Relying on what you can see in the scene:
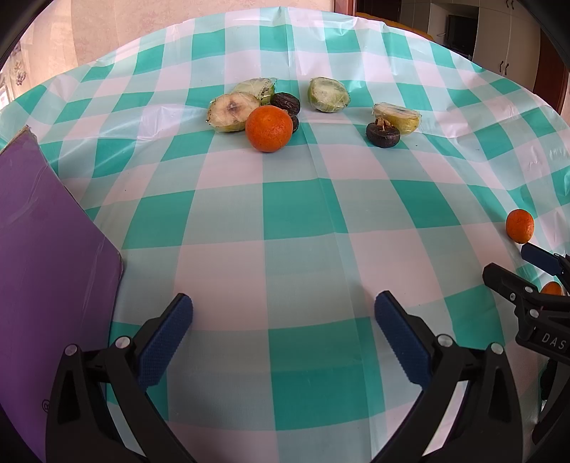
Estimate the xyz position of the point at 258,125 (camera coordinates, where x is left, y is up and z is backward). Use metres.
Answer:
(0.023, 0.094, -0.173)

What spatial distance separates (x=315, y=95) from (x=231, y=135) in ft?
0.403

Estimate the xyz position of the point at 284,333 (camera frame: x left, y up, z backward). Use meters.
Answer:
(0.000, -0.051, -0.106)

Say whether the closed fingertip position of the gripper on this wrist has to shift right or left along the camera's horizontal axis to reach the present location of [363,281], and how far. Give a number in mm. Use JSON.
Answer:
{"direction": "right", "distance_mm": 48}

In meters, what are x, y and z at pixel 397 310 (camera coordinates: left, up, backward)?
(-0.051, -0.034, -0.085)

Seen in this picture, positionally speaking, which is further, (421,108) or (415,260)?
(421,108)

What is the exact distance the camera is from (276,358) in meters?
0.098

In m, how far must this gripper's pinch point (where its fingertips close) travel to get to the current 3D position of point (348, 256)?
0.046

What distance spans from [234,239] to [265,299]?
0.046 m

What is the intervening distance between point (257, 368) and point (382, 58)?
17.46 inches

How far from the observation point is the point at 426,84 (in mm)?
260

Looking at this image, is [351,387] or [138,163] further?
[138,163]

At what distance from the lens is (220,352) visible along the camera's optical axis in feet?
0.325

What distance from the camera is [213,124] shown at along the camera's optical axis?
0.210 m

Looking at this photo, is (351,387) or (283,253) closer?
(351,387)

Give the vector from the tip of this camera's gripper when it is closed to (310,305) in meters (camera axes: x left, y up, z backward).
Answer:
(-0.014, -0.004, 0.015)

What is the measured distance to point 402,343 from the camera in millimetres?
74

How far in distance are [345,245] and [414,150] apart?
179mm

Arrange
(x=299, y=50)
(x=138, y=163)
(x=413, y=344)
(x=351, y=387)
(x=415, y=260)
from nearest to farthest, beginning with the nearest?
(x=413, y=344) → (x=351, y=387) → (x=415, y=260) → (x=138, y=163) → (x=299, y=50)

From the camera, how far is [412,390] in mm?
81

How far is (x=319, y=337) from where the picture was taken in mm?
104

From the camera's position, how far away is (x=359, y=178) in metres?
0.179

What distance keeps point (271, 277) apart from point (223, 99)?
21.9 centimetres

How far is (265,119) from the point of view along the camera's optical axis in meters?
0.172

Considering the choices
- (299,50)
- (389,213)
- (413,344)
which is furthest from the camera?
(299,50)

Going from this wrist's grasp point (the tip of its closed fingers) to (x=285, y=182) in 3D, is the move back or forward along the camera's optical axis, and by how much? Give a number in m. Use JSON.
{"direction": "forward", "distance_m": 0.045}

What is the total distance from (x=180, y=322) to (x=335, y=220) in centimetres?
11.7
